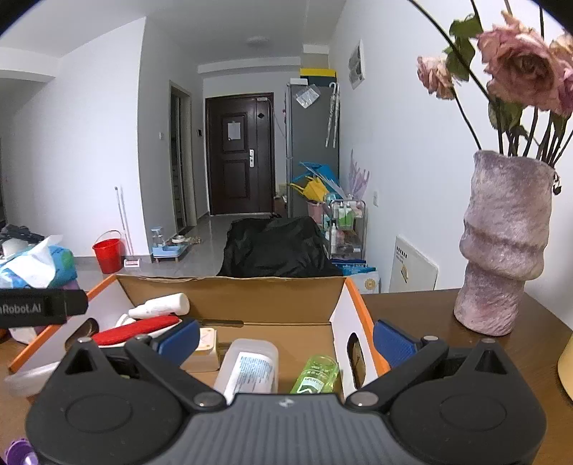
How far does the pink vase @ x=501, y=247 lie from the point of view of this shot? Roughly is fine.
0.24 metres.
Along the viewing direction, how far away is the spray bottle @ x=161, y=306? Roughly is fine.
0.31 metres.
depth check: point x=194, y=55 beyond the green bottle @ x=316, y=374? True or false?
True.
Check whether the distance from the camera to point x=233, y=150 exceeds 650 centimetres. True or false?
False.
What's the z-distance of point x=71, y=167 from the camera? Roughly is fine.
2.05 metres.
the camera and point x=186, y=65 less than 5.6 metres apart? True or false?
True.
